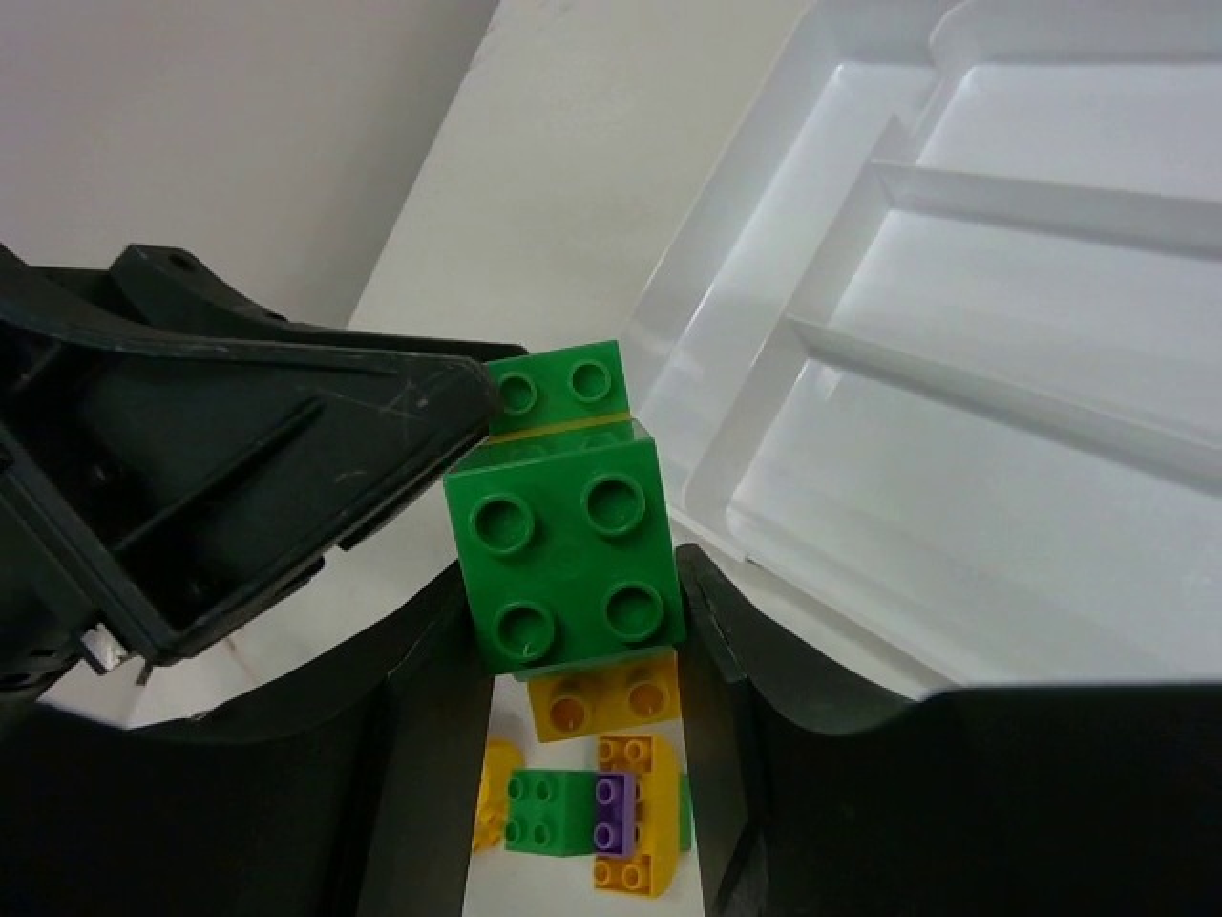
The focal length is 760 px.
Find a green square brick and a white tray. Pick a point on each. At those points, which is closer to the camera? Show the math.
Green square brick: at (558, 516), depth ≈ 11.9 cm
White tray: at (923, 339), depth ≈ 32.8 cm
Comparison: 11.9 < 32.8
Closer to the camera: green square brick
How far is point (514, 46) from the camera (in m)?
0.66
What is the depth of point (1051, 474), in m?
0.28
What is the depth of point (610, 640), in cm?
12.2
